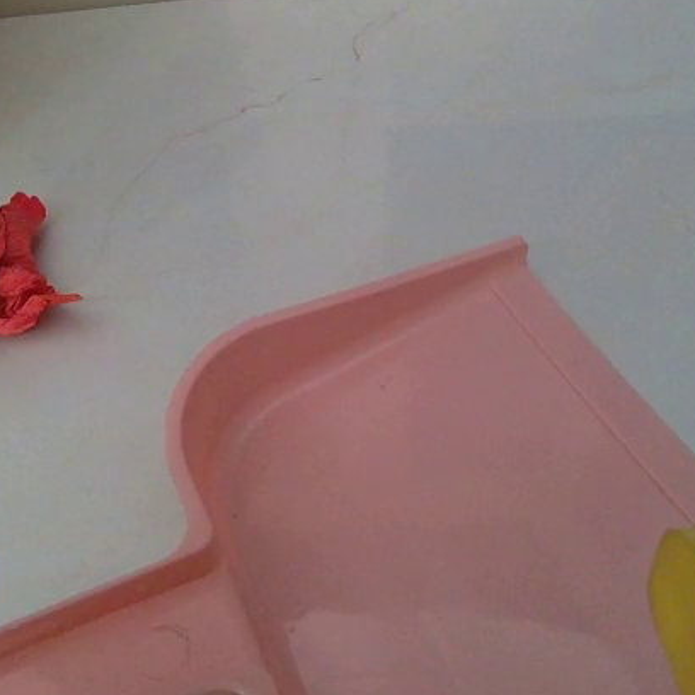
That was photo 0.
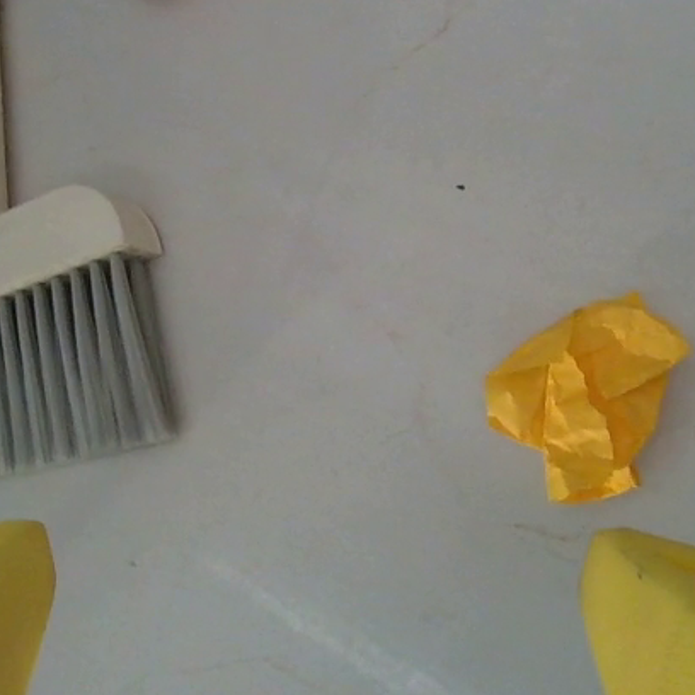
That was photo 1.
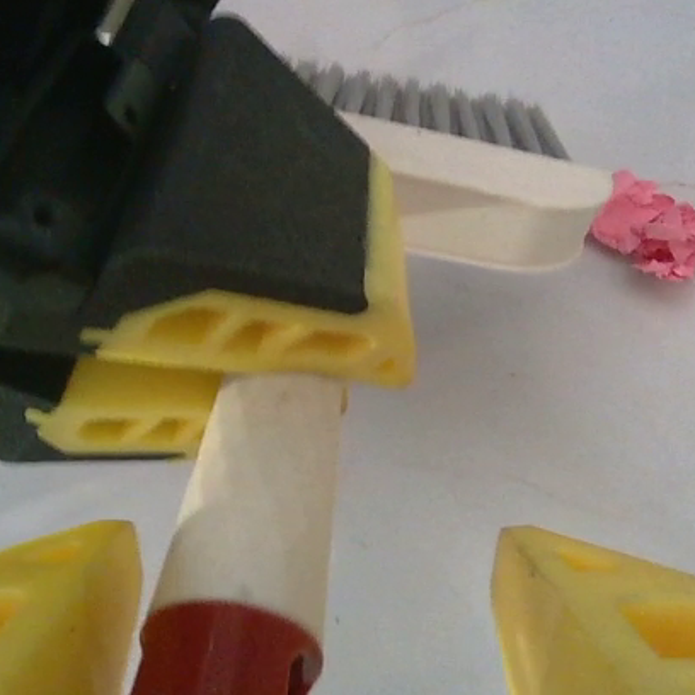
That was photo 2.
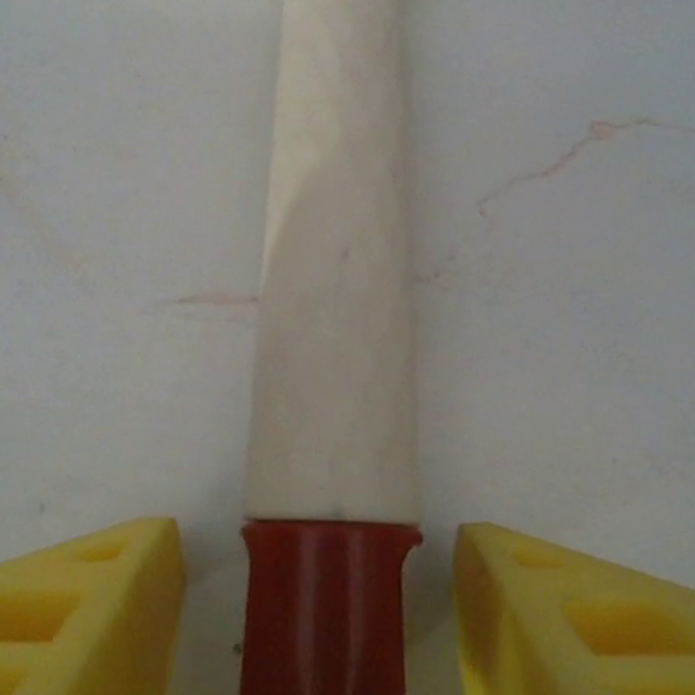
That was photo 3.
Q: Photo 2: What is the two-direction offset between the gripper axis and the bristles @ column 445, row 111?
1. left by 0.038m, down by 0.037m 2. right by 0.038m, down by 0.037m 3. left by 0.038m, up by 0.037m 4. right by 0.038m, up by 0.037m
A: 4
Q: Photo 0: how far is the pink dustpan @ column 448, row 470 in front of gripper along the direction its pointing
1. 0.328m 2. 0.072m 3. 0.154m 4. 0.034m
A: 2
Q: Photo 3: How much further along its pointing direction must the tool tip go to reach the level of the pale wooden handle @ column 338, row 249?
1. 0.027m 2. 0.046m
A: 1
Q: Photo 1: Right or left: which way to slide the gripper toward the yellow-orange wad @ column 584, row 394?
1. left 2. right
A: 2
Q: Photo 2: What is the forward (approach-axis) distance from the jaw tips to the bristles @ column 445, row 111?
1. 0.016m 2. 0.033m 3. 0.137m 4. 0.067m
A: 3
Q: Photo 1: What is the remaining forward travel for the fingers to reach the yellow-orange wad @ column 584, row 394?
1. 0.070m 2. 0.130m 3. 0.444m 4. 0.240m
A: 1
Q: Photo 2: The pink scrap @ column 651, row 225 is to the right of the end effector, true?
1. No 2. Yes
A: 2
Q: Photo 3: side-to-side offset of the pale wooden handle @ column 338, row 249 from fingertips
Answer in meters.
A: Right by 0.003m.
